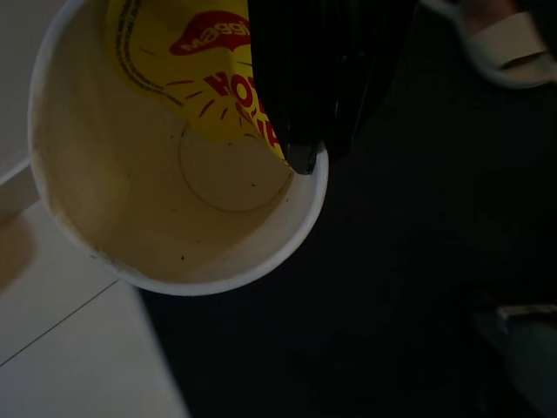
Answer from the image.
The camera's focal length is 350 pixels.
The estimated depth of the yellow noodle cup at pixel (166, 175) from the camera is 16.7cm.
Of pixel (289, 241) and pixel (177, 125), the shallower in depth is pixel (289, 241).
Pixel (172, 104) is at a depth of 14.4cm.
